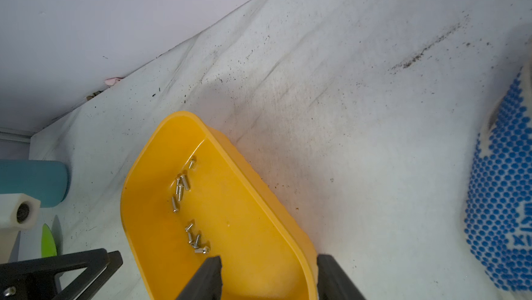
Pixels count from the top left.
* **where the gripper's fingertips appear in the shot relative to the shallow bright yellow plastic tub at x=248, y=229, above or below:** below
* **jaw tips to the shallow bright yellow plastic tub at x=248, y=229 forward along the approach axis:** 12.4cm
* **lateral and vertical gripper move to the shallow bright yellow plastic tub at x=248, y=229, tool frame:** 2.3cm to the left / 10.6cm down
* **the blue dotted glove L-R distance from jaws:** 16.3cm to the right
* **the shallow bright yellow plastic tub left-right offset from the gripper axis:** 2.3cm to the left
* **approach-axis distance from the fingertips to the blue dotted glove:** 6.0cm
